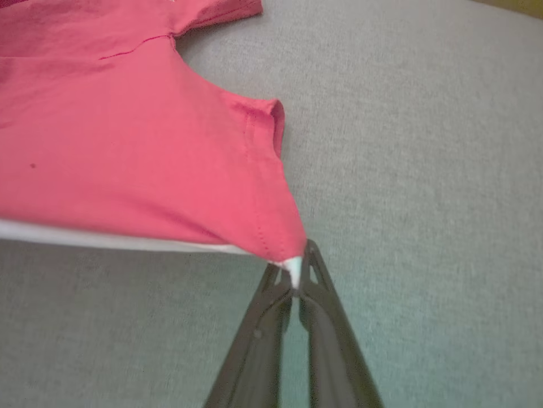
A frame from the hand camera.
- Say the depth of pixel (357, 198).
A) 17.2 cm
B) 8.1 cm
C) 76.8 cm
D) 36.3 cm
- A) 17.2 cm
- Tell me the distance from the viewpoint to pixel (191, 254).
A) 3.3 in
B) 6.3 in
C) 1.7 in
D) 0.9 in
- B) 6.3 in
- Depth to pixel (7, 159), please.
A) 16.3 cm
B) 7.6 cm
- A) 16.3 cm
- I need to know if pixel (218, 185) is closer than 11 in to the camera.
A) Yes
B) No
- A) Yes
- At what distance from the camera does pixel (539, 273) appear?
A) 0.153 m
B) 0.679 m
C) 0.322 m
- A) 0.153 m
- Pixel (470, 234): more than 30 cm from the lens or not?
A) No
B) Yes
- A) No
